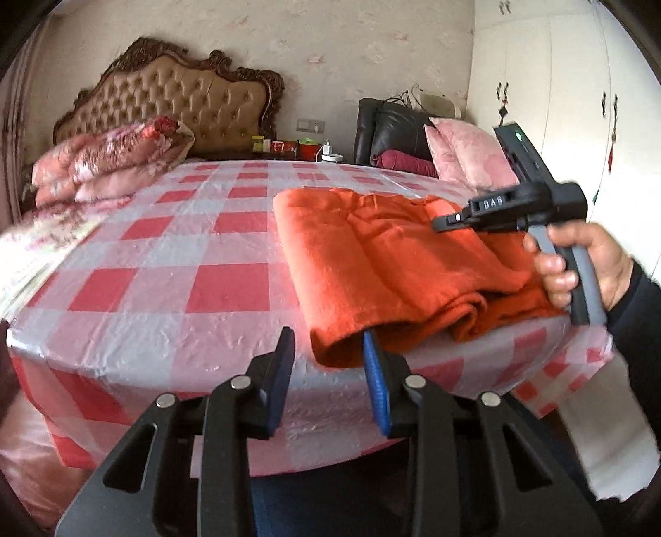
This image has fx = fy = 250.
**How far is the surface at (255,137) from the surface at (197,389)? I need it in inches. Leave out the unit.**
58.4

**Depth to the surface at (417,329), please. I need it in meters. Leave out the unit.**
0.134

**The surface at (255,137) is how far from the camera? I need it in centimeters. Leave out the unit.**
128.1

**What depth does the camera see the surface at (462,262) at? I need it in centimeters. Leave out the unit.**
19.4

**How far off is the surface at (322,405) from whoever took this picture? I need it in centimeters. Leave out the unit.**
11.6

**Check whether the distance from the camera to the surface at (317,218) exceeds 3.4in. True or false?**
True.

